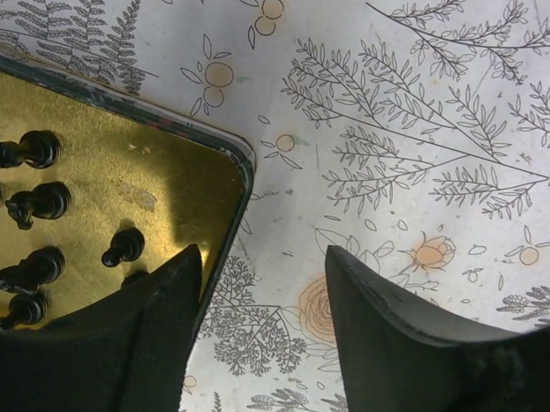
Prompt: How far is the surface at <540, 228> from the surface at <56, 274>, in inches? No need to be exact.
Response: 9

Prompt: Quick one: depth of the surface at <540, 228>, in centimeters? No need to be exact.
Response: 19

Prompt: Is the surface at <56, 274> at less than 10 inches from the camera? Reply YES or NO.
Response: YES

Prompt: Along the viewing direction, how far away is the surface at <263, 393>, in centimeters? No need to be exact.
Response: 21

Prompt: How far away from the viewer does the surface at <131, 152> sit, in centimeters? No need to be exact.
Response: 18

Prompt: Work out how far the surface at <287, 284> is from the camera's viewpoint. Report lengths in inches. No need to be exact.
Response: 8

